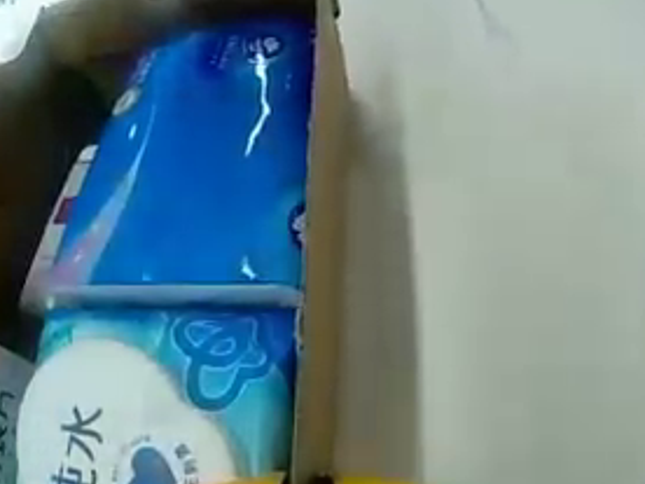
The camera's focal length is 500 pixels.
- the blue soft pack at (211, 148) camera depth: 16.8 cm.
- lens-to-white table at (597, 253) distance: 19.6 cm.
- the blue soft pack at (211, 148) distance from the white table at (597, 253): 16.7 cm.
- lens-to-spot at pixel (391, 143) distance: 24.5 cm.
- range to the spot at pixel (573, 396): 16.8 cm.
